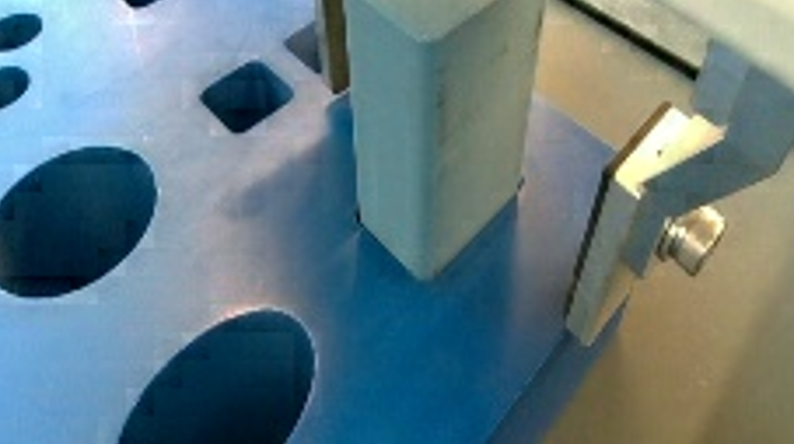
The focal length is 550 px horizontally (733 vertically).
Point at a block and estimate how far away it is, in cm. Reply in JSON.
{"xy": [442, 26], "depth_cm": 10.3}
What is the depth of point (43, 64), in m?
0.177
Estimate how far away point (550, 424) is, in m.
0.168
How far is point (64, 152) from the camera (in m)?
0.160
